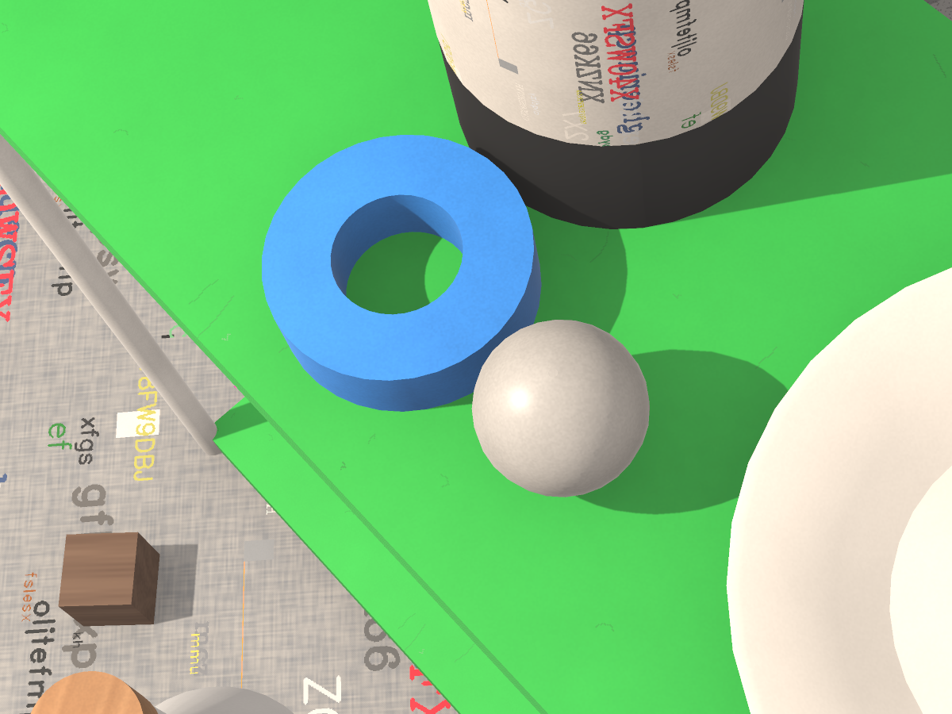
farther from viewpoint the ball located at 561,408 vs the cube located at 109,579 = the cube
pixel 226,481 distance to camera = 76.9 cm
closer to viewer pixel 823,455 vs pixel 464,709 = pixel 823,455
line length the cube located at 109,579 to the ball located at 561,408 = 40.5 cm
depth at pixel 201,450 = 77.6 cm
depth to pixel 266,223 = 43.8 cm
